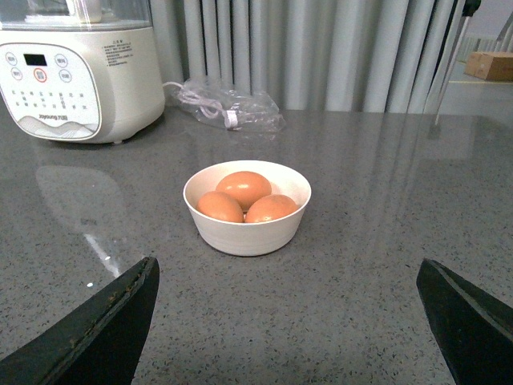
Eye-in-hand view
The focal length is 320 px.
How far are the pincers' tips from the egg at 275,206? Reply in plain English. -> Straight-line range from the fingertips to the egg at 275,206: 179 millimetres.
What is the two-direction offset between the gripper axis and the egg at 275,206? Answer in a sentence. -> To center the egg at 275,206 on the tool axis, the gripper moves 7 millimetres to the right and 78 millimetres down.
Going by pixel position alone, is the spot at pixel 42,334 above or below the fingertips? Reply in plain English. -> The spot at pixel 42,334 appears below the fingertips in the picture.
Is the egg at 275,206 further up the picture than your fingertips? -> Yes.
